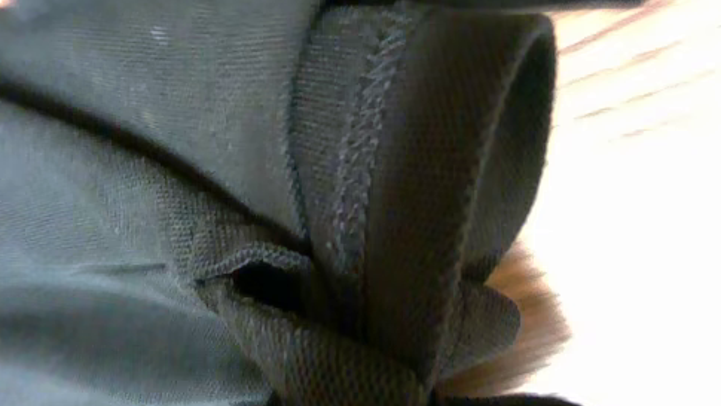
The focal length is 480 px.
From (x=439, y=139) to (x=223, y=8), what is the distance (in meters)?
0.058

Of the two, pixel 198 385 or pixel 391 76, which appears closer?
pixel 391 76

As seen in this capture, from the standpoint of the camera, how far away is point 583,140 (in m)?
0.117

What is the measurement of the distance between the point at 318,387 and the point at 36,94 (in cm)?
11.7

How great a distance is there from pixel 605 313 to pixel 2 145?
0.180m

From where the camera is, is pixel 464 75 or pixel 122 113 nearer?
pixel 464 75

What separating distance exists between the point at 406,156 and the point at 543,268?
76mm

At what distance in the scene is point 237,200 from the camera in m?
0.109

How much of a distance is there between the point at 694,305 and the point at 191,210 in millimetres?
136

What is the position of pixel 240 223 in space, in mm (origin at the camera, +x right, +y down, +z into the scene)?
(-26, 5, 106)

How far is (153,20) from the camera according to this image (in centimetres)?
10.8

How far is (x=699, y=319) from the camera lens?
0.135 meters

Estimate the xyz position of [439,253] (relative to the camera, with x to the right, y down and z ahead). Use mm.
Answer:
(12, 8, 77)

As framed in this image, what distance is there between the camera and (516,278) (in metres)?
0.139

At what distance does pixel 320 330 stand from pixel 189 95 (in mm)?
61

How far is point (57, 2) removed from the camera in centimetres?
11.8

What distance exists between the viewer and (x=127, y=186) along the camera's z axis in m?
0.120

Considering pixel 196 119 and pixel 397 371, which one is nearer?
pixel 397 371

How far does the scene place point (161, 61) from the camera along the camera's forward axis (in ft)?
0.354

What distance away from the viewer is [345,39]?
0.088m

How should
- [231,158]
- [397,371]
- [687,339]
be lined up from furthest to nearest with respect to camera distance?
[687,339], [231,158], [397,371]

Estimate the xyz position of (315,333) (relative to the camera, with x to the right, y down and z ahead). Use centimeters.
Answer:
(-0.7, 2.1, 8.0)

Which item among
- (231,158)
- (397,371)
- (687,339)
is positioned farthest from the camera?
(687,339)
